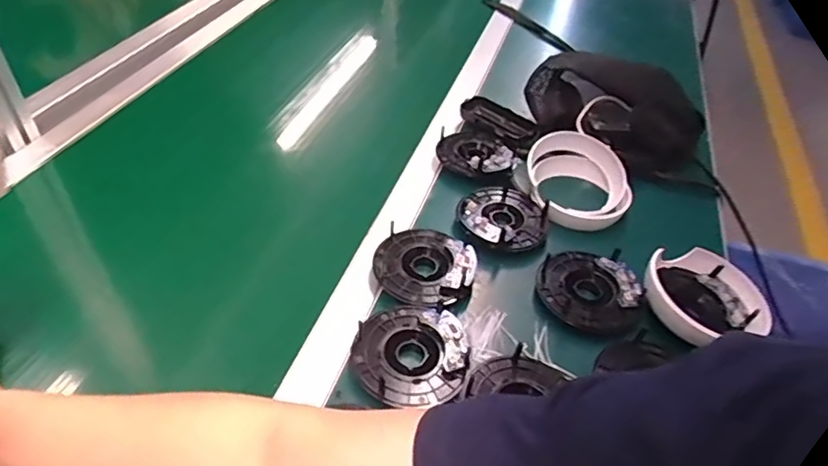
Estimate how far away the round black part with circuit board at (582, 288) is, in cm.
55.8
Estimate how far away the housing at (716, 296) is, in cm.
55.0
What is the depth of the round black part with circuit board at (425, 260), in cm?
55.7
